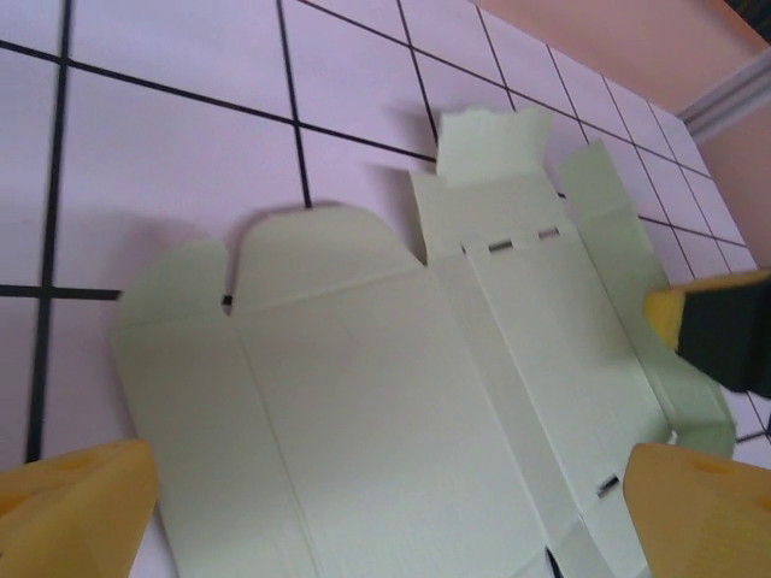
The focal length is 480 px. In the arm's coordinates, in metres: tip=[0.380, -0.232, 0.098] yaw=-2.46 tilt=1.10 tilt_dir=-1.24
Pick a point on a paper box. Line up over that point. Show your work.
Paper box: at (387, 416)
Where the gripper would land: (241, 506)
Gap right in the image ≈ 0.057 m
Gap up in the image ≈ 0.039 m
Image right, in the arm's axes = (cos(yaw), sin(yaw)) = (cos(-2.46), sin(-2.46)) = (-0.777, -0.630)
Image up, in the arm's axes = (-sin(yaw), cos(yaw)) = (0.630, -0.777)
Move = gap right × image right + gap up × image up = 0.057 × (-0.777, -0.630) + 0.039 × (0.630, -0.777) = (-0.020, -0.066) m
Target = tip + move = (0.380, -0.232) + (-0.020, -0.066) = (0.360, -0.298) m
Distance to move = √((-0.020)² + (-0.066)²) = 0.069 m
Lined up to begin with (within 0.02 m)? 0.069 ≥ 0.02, so no
